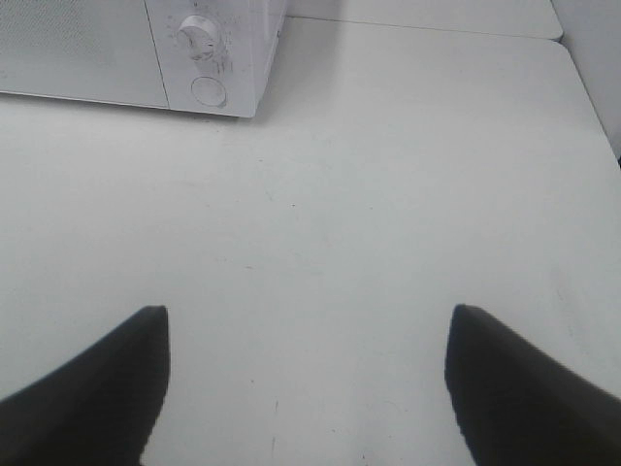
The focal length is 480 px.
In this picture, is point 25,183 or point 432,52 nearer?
point 25,183

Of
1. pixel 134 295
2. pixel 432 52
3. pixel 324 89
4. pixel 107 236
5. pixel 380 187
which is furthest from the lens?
pixel 432 52

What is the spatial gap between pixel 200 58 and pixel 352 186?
188mm

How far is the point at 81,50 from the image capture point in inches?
18.83

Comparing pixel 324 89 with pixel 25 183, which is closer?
pixel 25 183

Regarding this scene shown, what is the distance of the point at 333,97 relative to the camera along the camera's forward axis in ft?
1.893

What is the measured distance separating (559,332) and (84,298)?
0.385 meters

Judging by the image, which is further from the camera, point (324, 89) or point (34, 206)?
point (324, 89)

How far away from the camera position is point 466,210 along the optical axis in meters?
0.475

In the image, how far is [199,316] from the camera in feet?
1.282

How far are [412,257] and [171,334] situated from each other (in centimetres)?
21.5

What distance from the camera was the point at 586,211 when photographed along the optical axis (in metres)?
0.482

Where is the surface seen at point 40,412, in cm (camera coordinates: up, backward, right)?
(-2.9, -7.2, -4.0)

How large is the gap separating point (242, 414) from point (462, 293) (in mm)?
205

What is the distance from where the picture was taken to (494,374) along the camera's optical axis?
96mm

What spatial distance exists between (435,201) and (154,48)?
1.013ft

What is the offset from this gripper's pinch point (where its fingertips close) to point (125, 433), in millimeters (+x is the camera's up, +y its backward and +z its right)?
(-10, 27, -35)

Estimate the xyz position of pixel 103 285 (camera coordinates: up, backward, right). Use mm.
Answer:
(-59, -405, -172)

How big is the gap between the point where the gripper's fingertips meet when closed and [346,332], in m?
0.276

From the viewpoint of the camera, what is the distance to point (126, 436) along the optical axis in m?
0.094

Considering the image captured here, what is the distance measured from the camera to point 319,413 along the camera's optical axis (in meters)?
0.347

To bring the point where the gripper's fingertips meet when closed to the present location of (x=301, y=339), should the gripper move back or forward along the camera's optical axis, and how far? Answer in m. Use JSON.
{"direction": "forward", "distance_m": 0.262}

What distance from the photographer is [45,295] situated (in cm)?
39.7

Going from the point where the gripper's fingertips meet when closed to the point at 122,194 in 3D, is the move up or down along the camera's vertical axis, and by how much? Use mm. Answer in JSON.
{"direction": "up", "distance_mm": 50}

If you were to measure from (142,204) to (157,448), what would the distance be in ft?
0.721

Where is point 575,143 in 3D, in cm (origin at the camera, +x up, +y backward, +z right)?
(8.0, -54.8, 29.7)

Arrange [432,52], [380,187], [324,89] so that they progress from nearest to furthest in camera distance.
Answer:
[380,187] → [324,89] → [432,52]
